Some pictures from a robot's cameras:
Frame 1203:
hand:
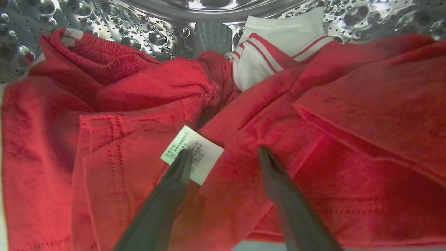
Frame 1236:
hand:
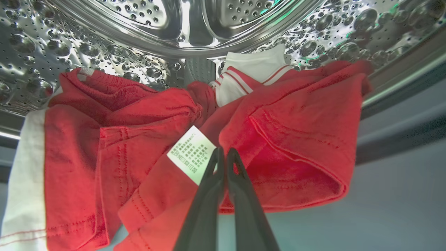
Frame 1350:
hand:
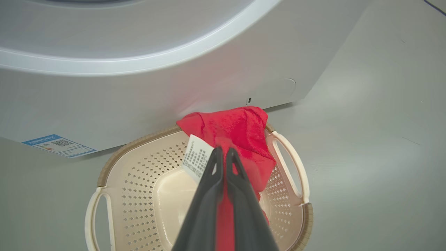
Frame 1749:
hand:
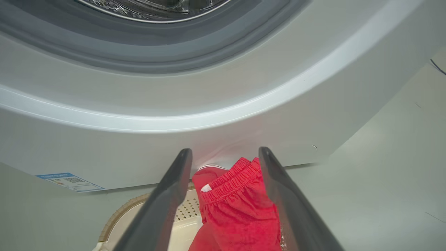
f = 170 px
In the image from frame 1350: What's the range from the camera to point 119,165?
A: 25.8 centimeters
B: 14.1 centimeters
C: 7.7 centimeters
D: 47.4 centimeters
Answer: A: 25.8 centimeters
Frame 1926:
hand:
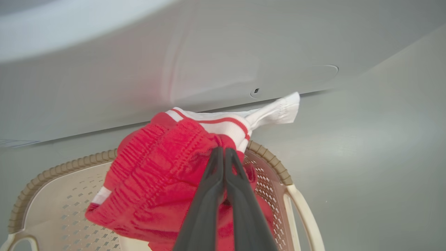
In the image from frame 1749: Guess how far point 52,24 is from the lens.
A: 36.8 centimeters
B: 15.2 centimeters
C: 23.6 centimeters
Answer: B: 15.2 centimeters
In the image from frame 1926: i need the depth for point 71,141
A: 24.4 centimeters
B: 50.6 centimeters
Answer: A: 24.4 centimeters
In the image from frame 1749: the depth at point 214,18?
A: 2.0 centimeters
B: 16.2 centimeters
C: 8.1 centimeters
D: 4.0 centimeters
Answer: B: 16.2 centimeters
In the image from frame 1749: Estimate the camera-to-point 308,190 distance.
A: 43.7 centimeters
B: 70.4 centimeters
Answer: A: 43.7 centimeters
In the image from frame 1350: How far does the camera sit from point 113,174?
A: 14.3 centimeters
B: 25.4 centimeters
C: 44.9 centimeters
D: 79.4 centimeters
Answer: B: 25.4 centimeters
